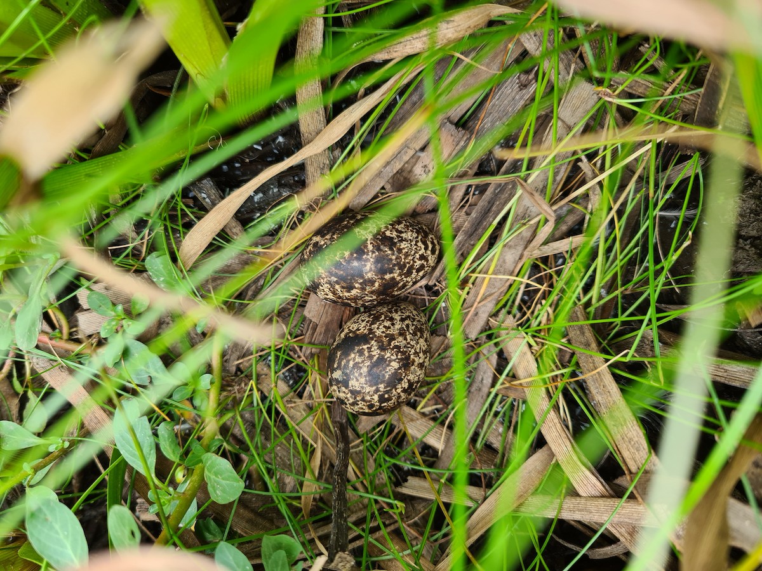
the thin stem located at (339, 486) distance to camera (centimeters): 14.8
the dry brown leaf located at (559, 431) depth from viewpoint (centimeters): 14.8
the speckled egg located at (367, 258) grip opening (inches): 0.9
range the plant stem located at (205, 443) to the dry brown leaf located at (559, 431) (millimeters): 94
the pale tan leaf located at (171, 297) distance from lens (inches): 5.3
